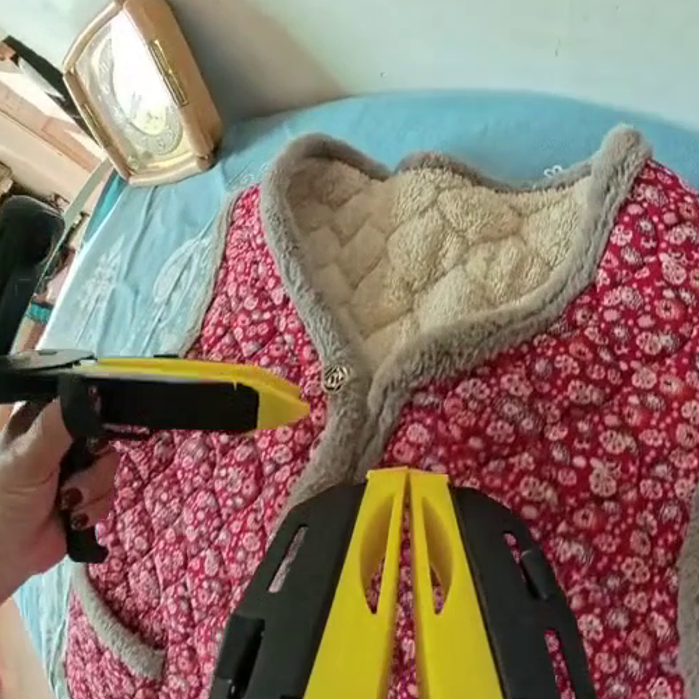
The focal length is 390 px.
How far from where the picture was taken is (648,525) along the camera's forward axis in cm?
14.6

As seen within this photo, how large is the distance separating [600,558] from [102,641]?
414 mm

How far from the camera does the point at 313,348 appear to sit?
0.297 meters

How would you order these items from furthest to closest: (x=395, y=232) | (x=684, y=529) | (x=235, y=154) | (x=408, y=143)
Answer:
(x=235, y=154), (x=408, y=143), (x=395, y=232), (x=684, y=529)

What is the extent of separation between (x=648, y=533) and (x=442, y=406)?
13.7cm

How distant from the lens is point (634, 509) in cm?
15.3

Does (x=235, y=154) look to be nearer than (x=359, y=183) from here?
No

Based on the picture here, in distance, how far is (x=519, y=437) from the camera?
0.200m

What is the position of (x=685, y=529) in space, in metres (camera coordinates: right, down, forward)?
(0.171, 0.078, 0.135)

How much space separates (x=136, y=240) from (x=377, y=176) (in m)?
0.499

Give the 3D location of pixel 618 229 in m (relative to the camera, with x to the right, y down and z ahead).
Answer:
(0.160, -0.088, 0.211)

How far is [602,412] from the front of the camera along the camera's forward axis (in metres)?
0.185

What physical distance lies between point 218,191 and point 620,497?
24.03 inches

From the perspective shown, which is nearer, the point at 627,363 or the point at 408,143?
the point at 627,363

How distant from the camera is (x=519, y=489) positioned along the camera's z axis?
0.186 metres

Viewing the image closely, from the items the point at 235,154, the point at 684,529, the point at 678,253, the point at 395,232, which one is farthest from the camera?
the point at 235,154

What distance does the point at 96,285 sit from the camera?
2.283 feet

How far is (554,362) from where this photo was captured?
0.694 feet

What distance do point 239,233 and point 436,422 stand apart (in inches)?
11.50

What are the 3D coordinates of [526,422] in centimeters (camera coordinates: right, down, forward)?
(9.9, 3.7, 20.2)

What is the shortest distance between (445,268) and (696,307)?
0.165 meters

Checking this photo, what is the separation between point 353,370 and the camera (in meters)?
0.264

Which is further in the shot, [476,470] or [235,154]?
[235,154]
